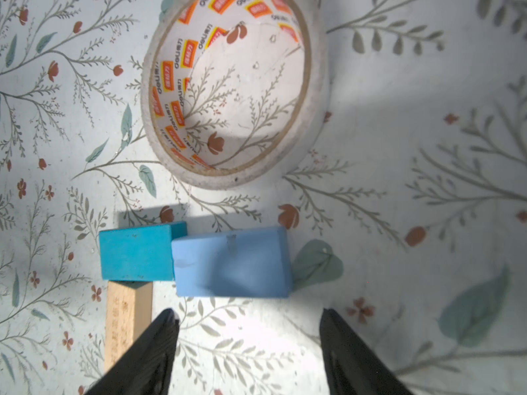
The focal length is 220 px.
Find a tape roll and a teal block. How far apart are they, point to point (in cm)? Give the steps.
Tape roll: pixel (235, 92), depth: about 12.3 cm
Teal block: pixel (135, 252), depth: about 13.2 cm
Difference across the image: about 10.3 cm
Depth difference = 13.2 - 12.3 = 0.9 cm
Straight-line distance = sqrt(difference across the image^2 + depth difference^2) = sqrt(10.3^2 + 0.9^2) = 10.3 cm
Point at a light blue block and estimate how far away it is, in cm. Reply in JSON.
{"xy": [231, 263], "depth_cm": 10.8}
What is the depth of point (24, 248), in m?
0.207
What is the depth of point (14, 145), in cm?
21.3
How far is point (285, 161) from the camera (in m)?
0.091
